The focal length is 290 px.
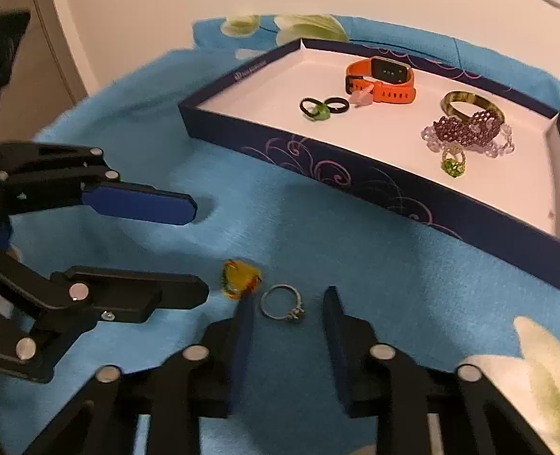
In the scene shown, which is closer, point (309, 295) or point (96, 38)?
point (309, 295)

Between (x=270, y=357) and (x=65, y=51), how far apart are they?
138.2 cm

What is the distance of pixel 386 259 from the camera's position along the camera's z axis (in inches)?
5.41

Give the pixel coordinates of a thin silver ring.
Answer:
(281,302)

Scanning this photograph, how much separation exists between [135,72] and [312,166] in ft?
1.354

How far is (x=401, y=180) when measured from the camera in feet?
0.445

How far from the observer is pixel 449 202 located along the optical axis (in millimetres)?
125

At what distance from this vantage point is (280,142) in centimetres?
17.2

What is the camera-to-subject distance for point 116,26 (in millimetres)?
633

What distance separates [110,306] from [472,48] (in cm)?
39.2

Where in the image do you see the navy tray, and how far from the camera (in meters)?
(332, 173), 0.164 meters

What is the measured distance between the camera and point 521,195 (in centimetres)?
14.8

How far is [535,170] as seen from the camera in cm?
16.0

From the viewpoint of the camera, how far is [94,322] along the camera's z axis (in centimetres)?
8.4

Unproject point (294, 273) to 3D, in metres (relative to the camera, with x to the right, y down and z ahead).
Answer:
(0.007, 0.022, 0.140)

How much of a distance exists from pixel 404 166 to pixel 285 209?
0.274 feet

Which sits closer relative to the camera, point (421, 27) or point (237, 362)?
point (237, 362)

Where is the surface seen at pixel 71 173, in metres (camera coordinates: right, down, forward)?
(-0.104, -0.027, 0.117)

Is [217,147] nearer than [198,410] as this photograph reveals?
No
